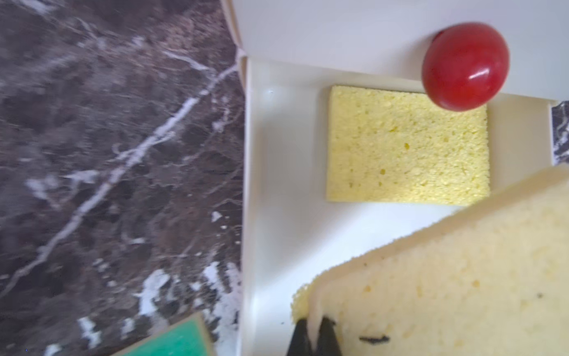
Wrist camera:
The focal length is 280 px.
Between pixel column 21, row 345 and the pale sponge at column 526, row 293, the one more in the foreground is the pale sponge at column 526, row 293.
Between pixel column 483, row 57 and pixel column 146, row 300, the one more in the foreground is pixel column 483, row 57.
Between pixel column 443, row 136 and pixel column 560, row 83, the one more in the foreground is pixel column 560, row 83.
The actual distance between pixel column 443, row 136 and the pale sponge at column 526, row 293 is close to 13.8 cm.
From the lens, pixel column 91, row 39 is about 21.9 cm away.
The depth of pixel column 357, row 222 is 20.8 cm.
